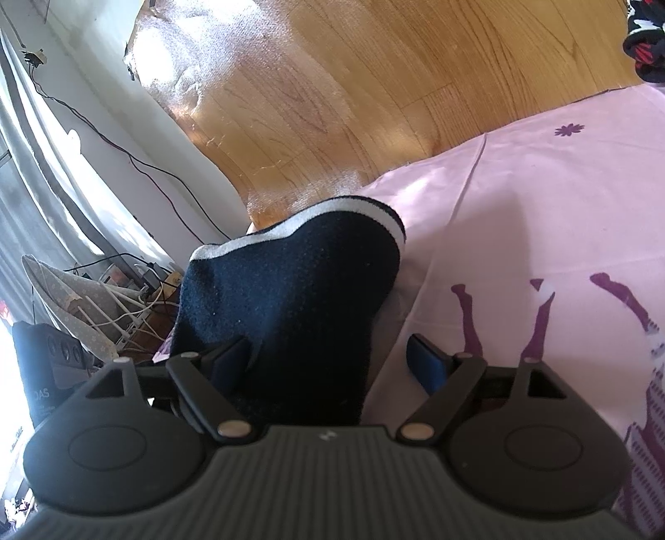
Operator: whether the spot at pixel x=151, y=206 is farther from the viewer than the spot at pixel x=567, y=141
Reply YES or NO.
Robot: YES
Operator: Give me the depth of the spot at pixel x=313, y=160. Measure in metres.
Robot: 0.522 m
Operator: 0.8 m: is the spot at pixel x=152, y=42 farther than that from the camera? Reply YES or NO.
Robot: NO
Operator: How far is the spot at pixel x=567, y=331 from where the picture was taken? Measure in metres.
Robot: 0.107 m
Operator: Okay, the spot at pixel x=450, y=57 versus the spot at pixel x=181, y=107: which one's closer to the camera?
Robot: The spot at pixel x=450, y=57
Operator: How long would a straight line from the spot at pixel x=151, y=206 to the spot at pixel x=152, y=42 be? Measure in metres.
Robot: 0.417 m
